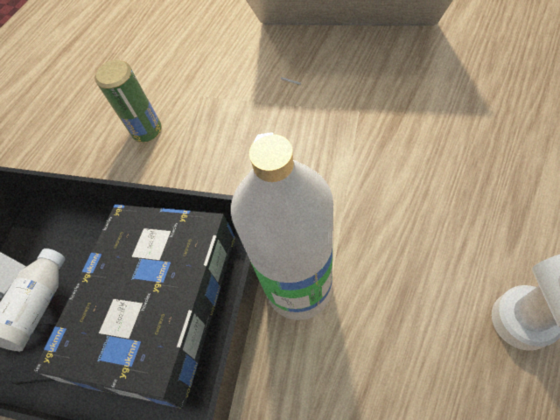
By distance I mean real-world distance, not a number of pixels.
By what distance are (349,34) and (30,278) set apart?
0.639m

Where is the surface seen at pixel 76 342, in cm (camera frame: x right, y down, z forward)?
(-22.8, 14.9, 48.5)

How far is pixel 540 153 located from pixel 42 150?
0.786m

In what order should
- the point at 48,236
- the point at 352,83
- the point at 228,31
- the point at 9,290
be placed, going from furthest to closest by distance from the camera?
the point at 228,31 > the point at 352,83 > the point at 48,236 > the point at 9,290

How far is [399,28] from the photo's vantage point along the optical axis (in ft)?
2.546

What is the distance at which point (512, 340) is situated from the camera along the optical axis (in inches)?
19.74

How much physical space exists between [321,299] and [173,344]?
0.174 meters

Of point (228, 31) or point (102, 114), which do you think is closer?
point (102, 114)

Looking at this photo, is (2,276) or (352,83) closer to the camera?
(2,276)

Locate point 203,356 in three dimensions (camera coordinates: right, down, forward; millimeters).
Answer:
(-96, 184, 544)

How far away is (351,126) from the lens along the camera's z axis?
2.254 feet

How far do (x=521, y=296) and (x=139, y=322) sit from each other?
1.451 feet

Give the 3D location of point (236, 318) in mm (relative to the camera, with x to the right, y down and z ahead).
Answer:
(-49, 122, 489)

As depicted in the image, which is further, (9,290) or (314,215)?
(9,290)

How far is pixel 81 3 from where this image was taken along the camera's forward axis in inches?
35.49

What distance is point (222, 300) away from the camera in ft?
1.884

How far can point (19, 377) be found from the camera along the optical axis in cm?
54.7

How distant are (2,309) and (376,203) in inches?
19.28

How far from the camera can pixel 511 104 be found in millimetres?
676

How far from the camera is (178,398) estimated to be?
0.467 metres

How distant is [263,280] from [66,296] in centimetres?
32.2

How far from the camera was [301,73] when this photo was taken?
29.55 inches

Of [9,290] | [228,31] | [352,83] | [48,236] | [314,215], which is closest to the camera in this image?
[314,215]
